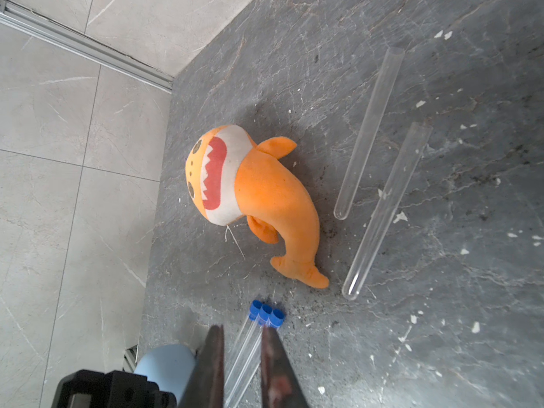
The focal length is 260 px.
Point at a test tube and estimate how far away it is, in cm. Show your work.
Pixel: (417, 137)
Opposite edges: (348, 298), (422, 125)
Size in the image = √((422 - 348)² + (298 - 125)²) = 188 px
True size ≈ 15.1 cm
Depth = focal length × true size / size in the image = 260 × 15.1 / 188 = 20.9 cm
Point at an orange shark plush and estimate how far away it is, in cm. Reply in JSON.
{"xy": [241, 184], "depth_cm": 28.2}
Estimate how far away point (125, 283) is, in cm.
69.2
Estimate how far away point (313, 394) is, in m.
0.255
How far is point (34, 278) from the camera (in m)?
0.582
